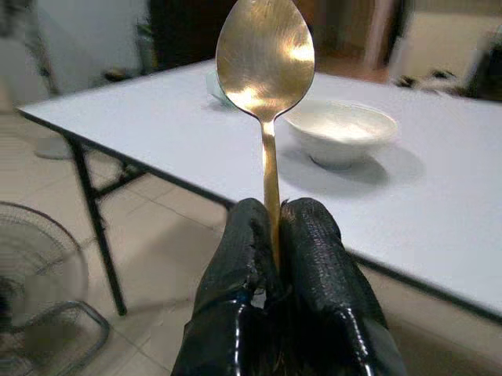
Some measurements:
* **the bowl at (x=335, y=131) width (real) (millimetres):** 118
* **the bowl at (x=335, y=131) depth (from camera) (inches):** 17.8
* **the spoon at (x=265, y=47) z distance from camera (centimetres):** 12.6
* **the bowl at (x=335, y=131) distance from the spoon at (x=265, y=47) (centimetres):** 34.5
